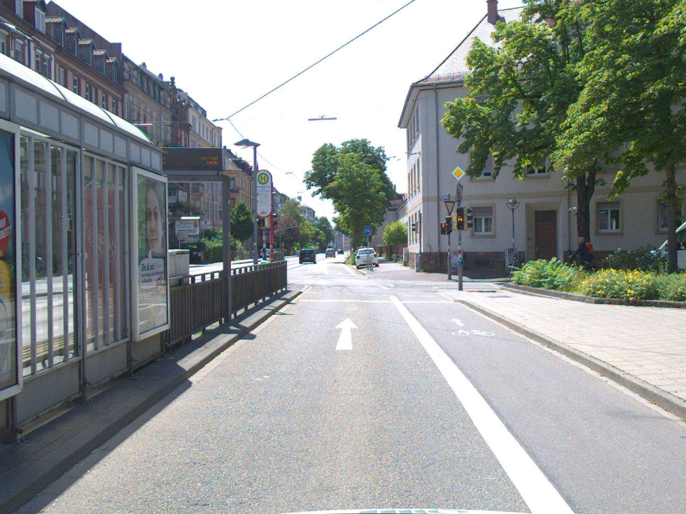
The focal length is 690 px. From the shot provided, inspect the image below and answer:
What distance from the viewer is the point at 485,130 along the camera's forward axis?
1284 inches

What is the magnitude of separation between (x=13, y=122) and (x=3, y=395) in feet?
6.07

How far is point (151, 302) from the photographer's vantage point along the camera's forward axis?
8264 mm

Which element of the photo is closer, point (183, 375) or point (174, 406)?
point (174, 406)

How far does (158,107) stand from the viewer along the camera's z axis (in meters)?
78.4

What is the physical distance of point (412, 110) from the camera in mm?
44645

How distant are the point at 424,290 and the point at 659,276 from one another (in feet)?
39.0

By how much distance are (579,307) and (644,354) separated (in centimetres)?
623

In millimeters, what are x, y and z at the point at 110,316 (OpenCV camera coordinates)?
(-2327, 565, 7068)

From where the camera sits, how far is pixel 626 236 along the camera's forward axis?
34.3m

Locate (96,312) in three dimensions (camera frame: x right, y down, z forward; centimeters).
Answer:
(-234, 51, 671)

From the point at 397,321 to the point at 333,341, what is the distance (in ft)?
11.4

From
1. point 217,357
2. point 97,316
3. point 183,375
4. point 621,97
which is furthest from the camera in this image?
point 621,97

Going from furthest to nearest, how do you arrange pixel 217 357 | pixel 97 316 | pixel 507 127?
pixel 507 127
pixel 217 357
pixel 97 316

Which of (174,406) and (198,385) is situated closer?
(174,406)

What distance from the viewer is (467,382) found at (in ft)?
26.2

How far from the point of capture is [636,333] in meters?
11.1

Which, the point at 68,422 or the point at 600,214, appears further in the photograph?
the point at 600,214

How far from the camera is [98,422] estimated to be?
19.9 feet

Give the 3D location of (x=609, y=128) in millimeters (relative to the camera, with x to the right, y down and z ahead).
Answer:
(7691, -3536, 19637)

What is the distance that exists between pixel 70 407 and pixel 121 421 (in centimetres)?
48

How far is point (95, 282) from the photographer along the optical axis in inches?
264

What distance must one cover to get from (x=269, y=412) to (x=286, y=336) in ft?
19.0
